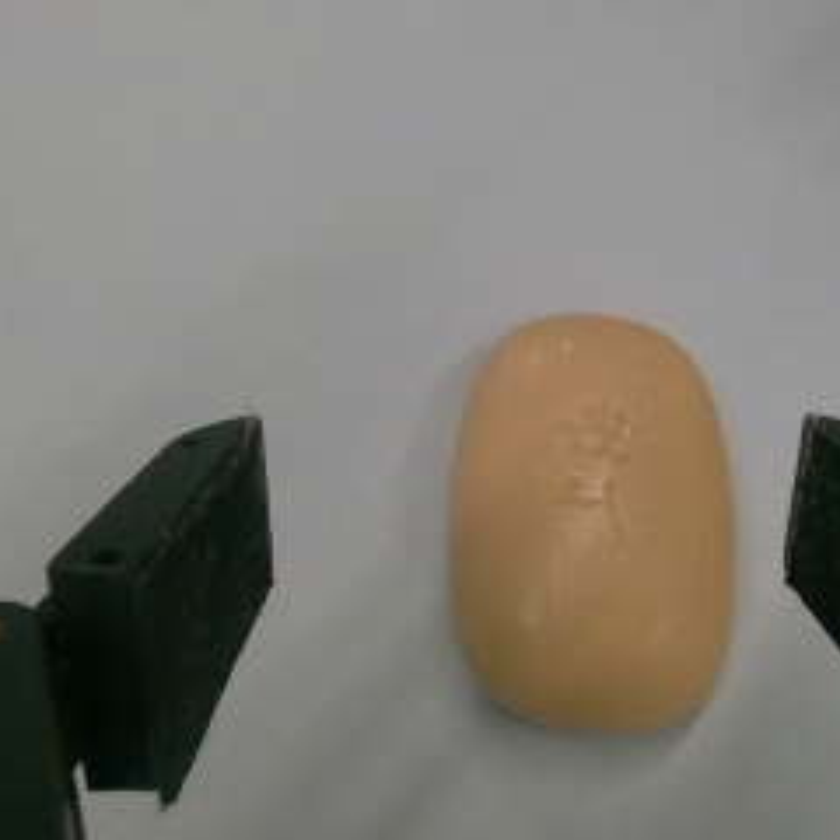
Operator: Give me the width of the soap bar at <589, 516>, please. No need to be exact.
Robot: About 6 cm.
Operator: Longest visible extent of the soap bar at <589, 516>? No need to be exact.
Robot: About 9 cm.
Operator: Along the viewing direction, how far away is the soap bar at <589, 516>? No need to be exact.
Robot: About 15 cm.
